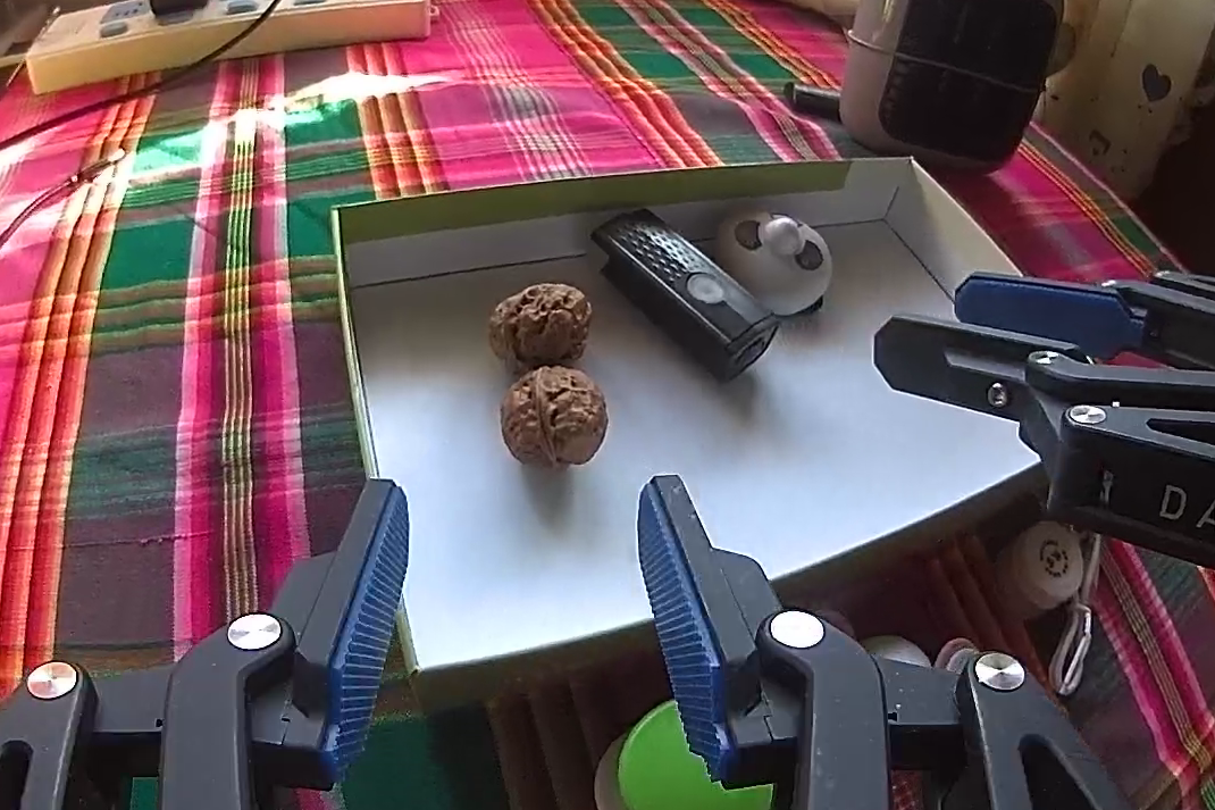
(1) With only the camera's flash as light, would the white mouse-shaped gadget receive less flash light than the green disc?
Solution: yes
(2) If a banner gradually covered the image from the top down, which of the green disc or the black remote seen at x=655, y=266 would be hidden first?
Solution: the black remote
(3) In a depth map where nearer surfaces are rendered brighter, which of the black remote or the green disc would appear darker?
Solution: the black remote
